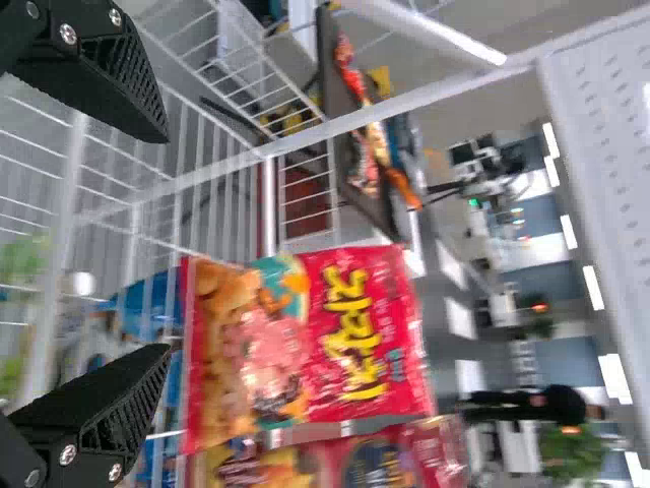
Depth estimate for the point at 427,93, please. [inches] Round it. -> Looking through the camera, the point at 427,93 is about 18 in away.
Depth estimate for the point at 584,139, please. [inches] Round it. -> Looking through the camera, the point at 584,139 is about 15 in away.
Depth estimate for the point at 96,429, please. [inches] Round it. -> Looking through the camera, the point at 96,429 is about 4 in away.
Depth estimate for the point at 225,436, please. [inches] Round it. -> Looking through the camera, the point at 225,436 is about 13 in away.
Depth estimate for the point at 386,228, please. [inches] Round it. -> Looking through the camera, the point at 386,228 is about 58 in away.
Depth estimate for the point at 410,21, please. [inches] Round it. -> Looking through the camera, the point at 410,21 is about 14 in away.
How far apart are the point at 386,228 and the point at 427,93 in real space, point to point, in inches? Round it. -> In the real scene, the point at 386,228 and the point at 427,93 are separated by 40 in, point to point.
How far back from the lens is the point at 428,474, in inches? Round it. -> Measured from the camera, the point at 428,474 is 14 in away.
